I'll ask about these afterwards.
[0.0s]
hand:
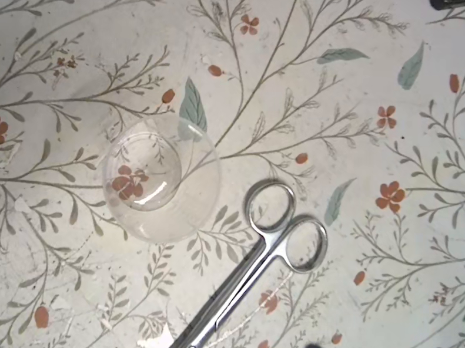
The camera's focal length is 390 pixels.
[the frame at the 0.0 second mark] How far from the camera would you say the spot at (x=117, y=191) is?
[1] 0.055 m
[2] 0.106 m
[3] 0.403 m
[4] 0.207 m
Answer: 4
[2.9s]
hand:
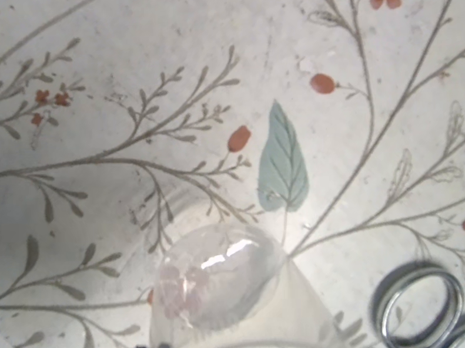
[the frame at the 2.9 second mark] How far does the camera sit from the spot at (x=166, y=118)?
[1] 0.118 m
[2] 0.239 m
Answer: 1
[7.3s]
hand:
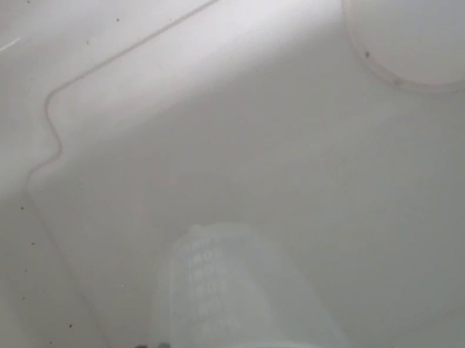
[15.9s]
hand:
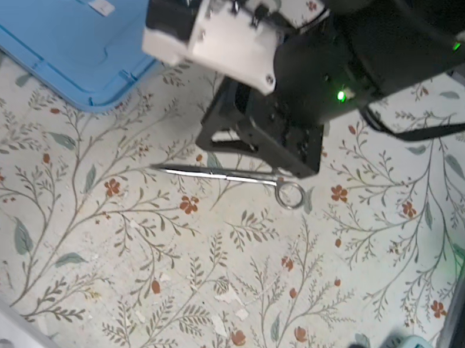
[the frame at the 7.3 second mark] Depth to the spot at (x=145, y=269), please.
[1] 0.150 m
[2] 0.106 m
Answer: 1
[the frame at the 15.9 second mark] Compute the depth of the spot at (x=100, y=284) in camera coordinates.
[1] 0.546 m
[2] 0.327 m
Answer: 2
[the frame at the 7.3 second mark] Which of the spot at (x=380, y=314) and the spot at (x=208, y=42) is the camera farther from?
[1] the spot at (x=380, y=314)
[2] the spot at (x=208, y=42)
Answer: 1
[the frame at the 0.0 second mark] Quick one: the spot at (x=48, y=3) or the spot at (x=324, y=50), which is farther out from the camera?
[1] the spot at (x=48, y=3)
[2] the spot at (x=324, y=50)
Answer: 2
